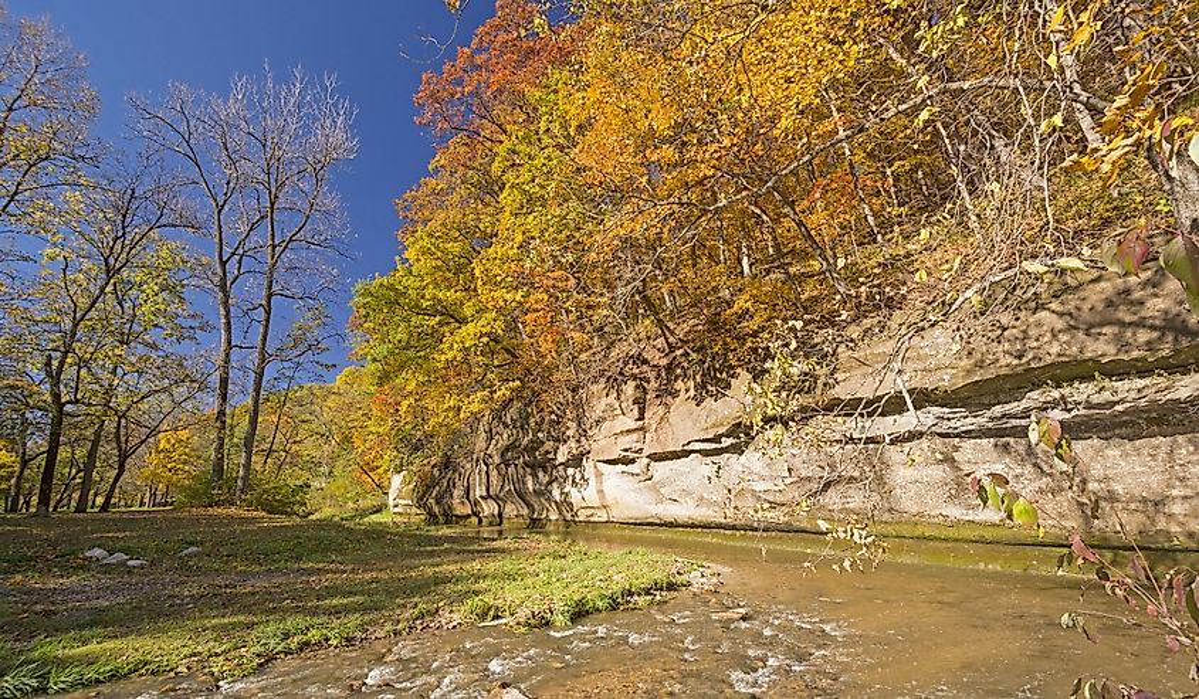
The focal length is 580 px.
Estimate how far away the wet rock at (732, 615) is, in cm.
577.7
